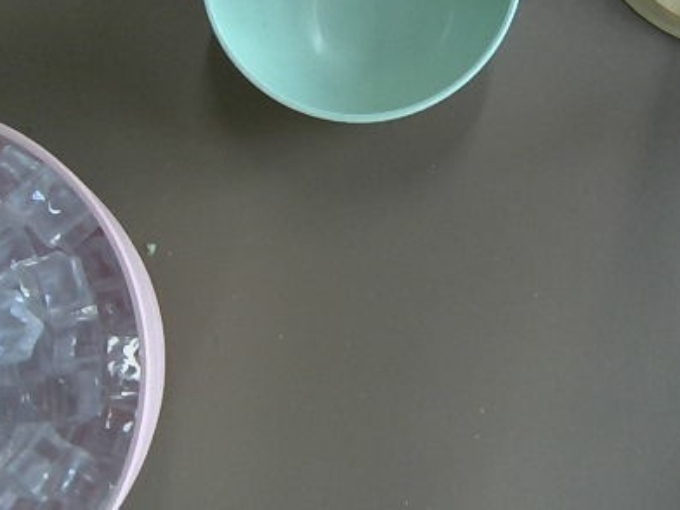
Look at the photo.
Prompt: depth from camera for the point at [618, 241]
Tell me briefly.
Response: Around 36.5 cm.

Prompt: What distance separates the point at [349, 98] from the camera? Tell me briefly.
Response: Roughly 36.7 cm from the viewpoint.

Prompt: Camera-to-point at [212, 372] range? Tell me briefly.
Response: Depth: 38.6 cm.

